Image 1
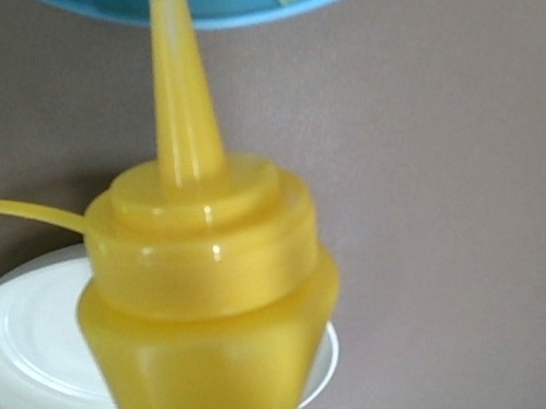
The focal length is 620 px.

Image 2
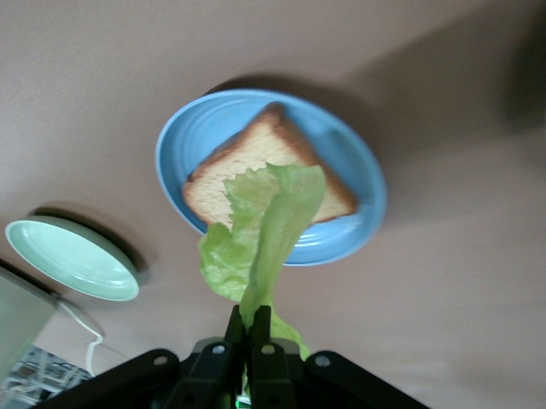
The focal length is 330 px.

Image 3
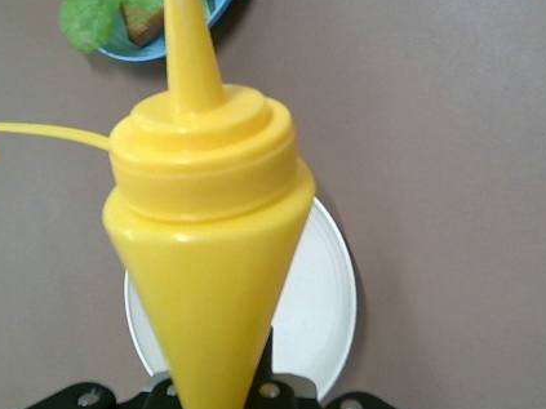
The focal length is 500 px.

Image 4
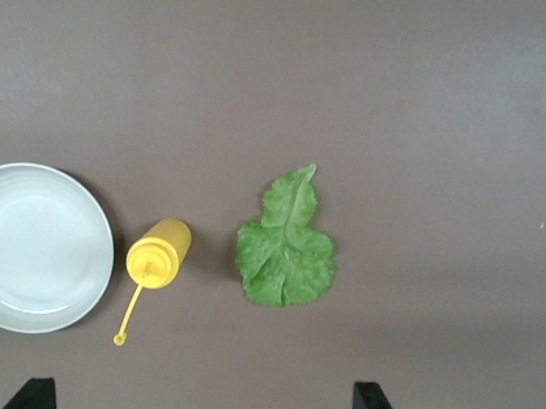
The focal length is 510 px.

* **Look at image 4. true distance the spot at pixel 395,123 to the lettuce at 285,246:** 18.9 cm
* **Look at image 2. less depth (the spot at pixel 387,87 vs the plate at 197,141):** The spot at pixel 387,87
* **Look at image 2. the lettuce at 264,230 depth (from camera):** 15.8 cm
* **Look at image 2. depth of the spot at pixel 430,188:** 27.2 cm
